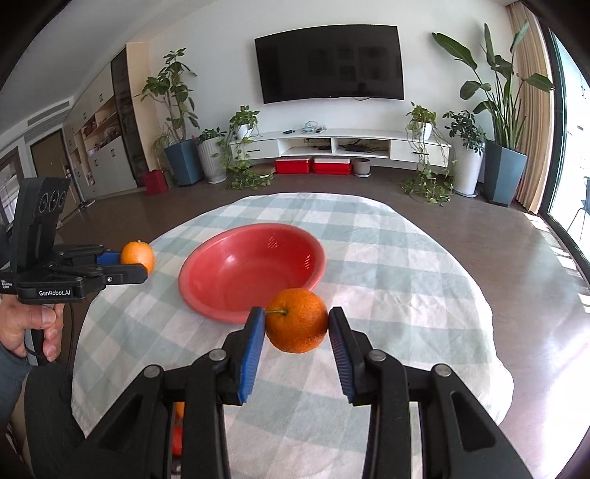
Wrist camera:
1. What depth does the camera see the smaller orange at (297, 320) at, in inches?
About 4.5 inches.
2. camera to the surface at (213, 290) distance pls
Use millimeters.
About 315 millimeters.
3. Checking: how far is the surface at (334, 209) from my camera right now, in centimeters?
About 49.7 centimeters.
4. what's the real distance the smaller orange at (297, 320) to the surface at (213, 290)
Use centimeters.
About 23.6 centimeters.
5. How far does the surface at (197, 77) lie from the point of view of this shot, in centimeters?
About 184.0 centimeters.
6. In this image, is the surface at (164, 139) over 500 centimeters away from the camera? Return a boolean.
False
